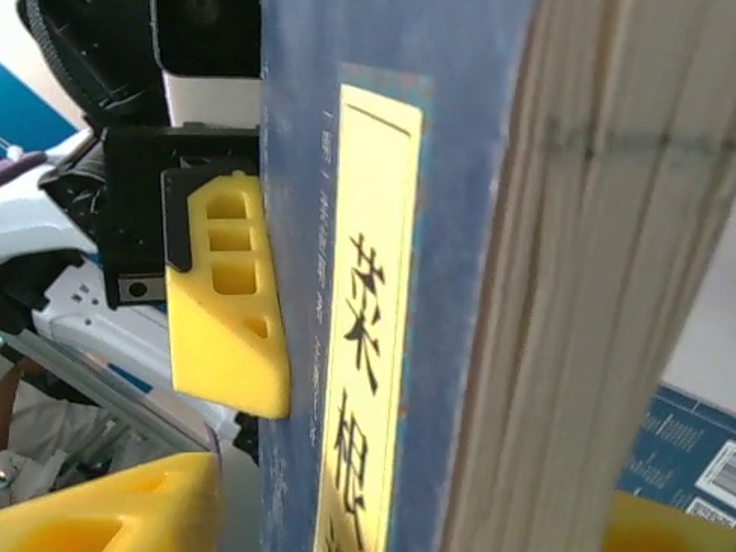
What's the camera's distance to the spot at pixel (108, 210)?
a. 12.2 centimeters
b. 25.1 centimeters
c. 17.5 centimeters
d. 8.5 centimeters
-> c. 17.5 centimeters
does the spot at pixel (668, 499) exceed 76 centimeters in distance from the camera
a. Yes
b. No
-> b. No
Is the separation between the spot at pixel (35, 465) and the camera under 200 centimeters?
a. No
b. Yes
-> b. Yes
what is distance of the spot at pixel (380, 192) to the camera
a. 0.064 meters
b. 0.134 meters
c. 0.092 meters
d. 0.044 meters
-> a. 0.064 meters
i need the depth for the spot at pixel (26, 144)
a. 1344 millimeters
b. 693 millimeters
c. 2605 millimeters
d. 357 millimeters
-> b. 693 millimeters
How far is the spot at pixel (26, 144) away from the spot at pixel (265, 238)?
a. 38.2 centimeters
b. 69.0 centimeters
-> b. 69.0 centimeters
